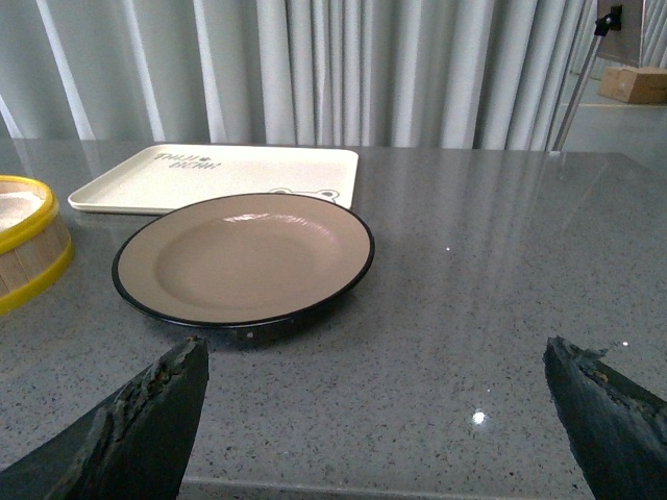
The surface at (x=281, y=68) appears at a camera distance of 29.1 inches.
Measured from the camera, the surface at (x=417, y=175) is 26.4 inches away.
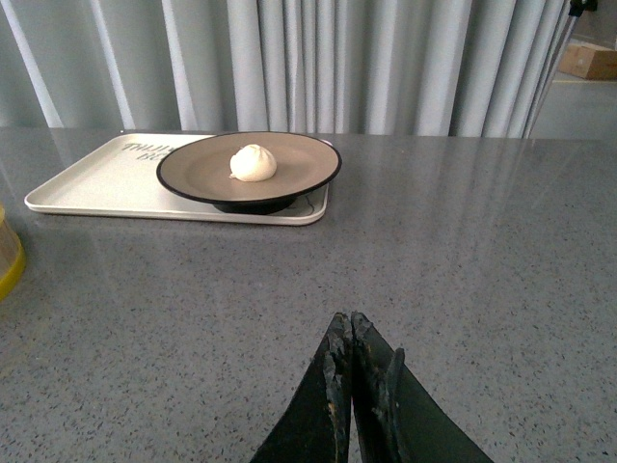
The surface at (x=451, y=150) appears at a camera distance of 25.8 inches.
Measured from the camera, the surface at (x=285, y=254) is 15.7 inches away.
